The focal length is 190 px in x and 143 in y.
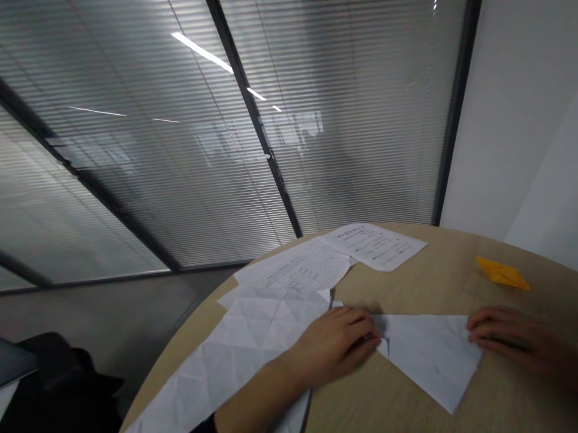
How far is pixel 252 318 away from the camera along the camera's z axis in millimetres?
407

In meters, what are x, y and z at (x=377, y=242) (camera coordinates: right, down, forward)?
(0.278, 0.111, 0.570)

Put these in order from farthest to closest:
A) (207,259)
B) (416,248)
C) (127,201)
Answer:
1. (207,259)
2. (127,201)
3. (416,248)

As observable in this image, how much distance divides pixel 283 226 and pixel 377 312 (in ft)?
4.261

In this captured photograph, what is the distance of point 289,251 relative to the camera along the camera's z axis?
2.108ft

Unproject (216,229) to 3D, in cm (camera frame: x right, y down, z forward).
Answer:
(-54.6, 13.7, 170.1)

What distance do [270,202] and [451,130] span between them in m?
1.356

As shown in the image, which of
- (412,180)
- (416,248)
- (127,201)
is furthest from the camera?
(127,201)

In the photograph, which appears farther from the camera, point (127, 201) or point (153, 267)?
point (153, 267)

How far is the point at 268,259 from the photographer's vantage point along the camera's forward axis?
62.7 cm

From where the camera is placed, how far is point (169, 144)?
50.74 inches

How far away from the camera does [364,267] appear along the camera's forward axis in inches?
18.49

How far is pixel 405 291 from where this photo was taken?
1.206ft

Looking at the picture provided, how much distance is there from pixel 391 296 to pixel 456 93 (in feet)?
4.547

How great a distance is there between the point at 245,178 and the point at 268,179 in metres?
0.140

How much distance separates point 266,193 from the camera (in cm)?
148.7

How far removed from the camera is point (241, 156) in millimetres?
1243

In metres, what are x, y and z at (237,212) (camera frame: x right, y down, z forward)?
(-0.370, -0.040, 1.585)

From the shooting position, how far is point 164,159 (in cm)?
135.4

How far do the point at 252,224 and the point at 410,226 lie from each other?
1.208 metres

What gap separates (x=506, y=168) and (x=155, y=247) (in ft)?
7.806

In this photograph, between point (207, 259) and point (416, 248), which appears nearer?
point (416, 248)
